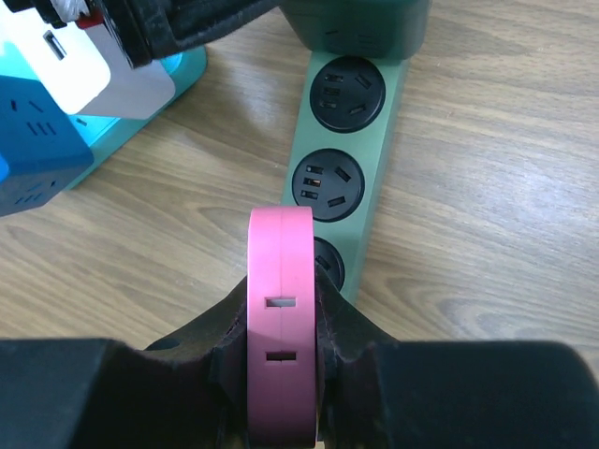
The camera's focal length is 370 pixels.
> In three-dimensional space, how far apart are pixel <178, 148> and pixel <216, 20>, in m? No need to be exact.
~0.16 m
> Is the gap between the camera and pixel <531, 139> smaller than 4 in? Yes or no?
no
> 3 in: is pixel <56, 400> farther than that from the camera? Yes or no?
no
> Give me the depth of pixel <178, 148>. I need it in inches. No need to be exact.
~9 in
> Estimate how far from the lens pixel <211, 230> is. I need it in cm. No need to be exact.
~24 cm
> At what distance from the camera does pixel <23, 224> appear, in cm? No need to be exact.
~28 cm
